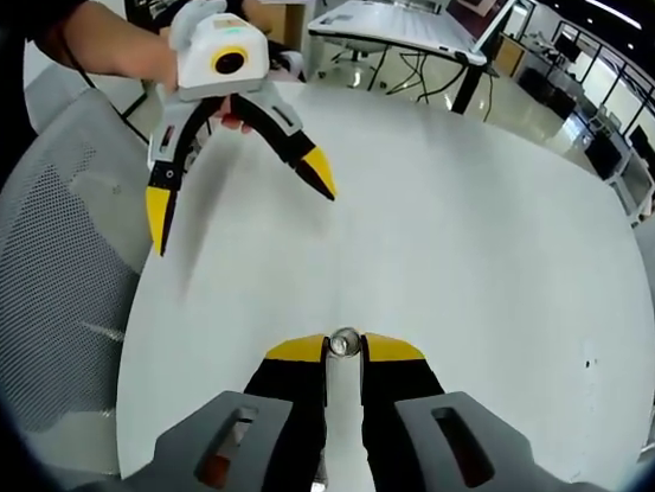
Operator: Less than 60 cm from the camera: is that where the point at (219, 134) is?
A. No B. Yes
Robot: B
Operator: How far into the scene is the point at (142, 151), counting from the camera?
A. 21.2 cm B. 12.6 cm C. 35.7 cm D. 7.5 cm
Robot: A
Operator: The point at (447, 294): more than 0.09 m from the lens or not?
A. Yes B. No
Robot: A
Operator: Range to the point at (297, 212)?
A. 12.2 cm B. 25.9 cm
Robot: B
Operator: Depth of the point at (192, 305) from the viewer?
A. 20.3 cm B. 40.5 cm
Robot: A
